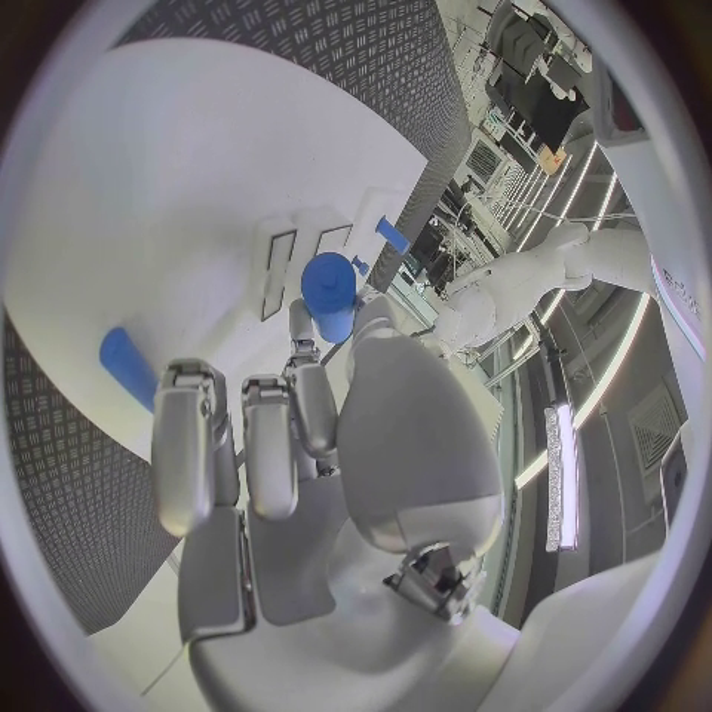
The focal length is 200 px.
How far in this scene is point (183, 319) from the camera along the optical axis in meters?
0.082

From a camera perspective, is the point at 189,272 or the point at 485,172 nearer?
the point at 189,272

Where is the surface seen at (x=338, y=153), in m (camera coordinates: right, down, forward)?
(-0.007, -0.102, 0.103)

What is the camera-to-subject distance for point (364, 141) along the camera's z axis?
4.41 inches

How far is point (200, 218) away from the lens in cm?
6.2

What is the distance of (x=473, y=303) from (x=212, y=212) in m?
0.354

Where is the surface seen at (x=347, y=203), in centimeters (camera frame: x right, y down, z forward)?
(-0.2, -9.9, 14.8)

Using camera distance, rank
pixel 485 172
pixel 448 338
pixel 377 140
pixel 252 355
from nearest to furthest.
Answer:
pixel 377 140
pixel 252 355
pixel 448 338
pixel 485 172

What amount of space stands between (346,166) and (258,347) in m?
0.141

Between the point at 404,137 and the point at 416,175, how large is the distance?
9.8 centimetres

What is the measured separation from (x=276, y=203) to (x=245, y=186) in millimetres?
23

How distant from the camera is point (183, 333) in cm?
8.6

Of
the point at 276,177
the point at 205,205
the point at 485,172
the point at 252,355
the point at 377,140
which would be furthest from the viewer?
the point at 485,172

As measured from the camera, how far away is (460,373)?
1.170 metres

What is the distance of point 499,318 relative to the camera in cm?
29.3

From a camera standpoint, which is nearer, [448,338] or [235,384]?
[235,384]

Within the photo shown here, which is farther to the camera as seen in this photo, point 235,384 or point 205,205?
point 235,384

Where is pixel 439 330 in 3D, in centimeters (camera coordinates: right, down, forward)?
(15.4, -3.3, 32.1)

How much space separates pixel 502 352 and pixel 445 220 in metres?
2.197

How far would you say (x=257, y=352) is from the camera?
0.176m

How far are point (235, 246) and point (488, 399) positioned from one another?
4.936ft

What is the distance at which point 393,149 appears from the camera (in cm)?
14.6

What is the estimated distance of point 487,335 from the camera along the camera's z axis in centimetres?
30.0
